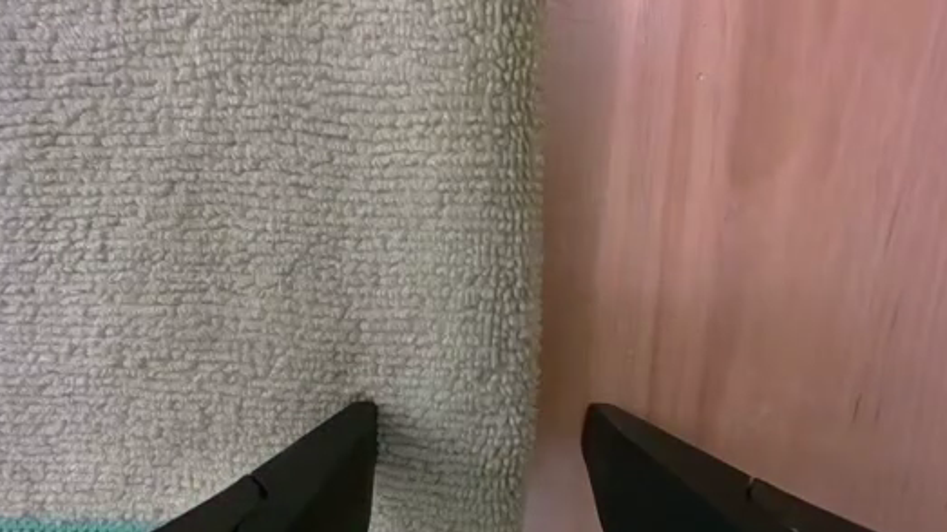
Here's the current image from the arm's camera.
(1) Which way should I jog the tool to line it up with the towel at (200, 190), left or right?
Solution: left
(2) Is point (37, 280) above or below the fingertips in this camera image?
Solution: above
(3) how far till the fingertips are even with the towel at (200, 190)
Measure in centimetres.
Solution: 0.7
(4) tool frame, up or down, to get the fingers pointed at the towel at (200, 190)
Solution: up
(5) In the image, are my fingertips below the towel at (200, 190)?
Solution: yes
